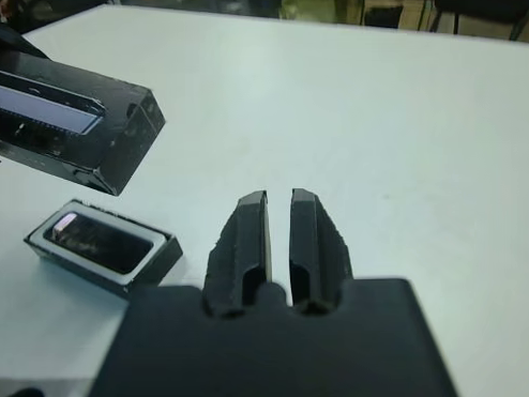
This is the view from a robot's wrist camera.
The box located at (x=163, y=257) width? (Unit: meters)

I'd estimate 0.050 meters.

